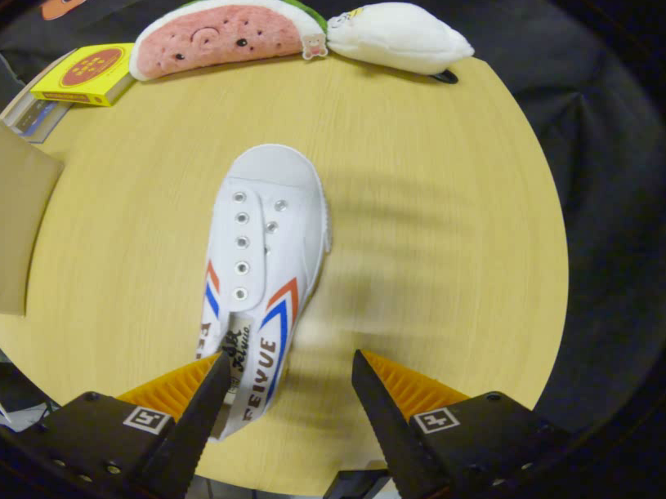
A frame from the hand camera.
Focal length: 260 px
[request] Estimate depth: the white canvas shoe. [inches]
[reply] 6.3 inches.
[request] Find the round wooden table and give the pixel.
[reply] (x=424, y=229)
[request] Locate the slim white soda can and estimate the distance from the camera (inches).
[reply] No slim white soda can in view.
